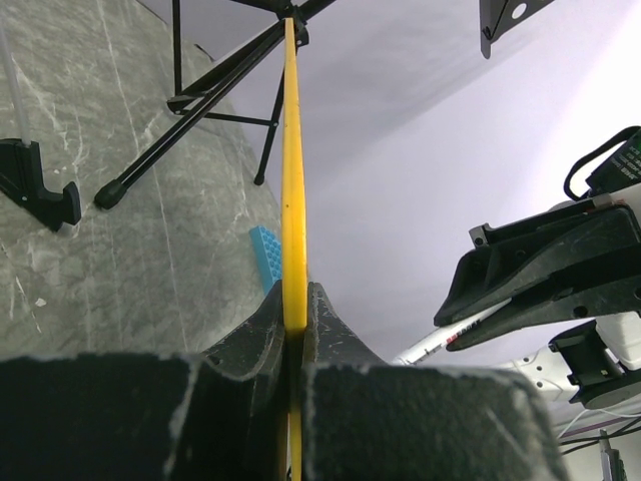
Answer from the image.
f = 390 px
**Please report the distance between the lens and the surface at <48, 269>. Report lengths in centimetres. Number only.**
27.9

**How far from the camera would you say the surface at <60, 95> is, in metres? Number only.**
0.369

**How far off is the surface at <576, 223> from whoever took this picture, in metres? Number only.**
0.229

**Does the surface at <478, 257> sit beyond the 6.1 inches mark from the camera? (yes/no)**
Yes.

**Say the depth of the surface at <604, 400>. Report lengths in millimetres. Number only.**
497

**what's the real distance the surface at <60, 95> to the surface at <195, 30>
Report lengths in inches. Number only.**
20.2

